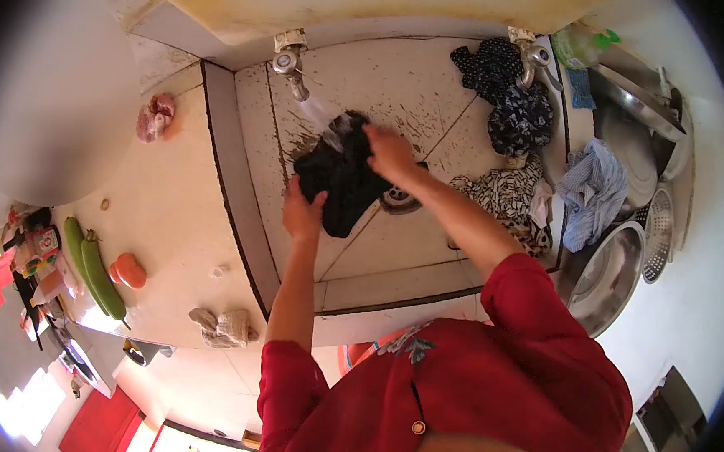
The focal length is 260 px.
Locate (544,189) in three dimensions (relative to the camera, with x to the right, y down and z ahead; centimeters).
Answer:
(40.7, -8.6, 46.4)

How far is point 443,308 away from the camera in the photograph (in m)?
0.467

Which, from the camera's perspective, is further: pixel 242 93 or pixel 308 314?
pixel 242 93

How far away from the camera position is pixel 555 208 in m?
0.470

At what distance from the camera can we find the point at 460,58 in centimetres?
43.9

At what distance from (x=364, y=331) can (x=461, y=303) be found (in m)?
0.212

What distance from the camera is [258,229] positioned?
1.824 feet

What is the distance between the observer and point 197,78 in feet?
1.093

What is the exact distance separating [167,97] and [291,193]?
32.9cm

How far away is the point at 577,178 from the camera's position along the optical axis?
37.2cm

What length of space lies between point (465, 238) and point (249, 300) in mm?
424

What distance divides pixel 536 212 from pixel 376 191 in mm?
380

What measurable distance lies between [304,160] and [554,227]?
60.4 centimetres

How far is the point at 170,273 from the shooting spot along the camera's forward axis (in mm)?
459

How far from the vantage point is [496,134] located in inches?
17.94

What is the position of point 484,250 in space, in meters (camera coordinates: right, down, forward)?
(0.163, 0.032, 0.313)

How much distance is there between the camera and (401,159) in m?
0.424

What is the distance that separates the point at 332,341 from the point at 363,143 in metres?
0.437

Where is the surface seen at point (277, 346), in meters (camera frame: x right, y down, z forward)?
(-0.119, 0.170, 0.320)

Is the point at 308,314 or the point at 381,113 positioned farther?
the point at 381,113
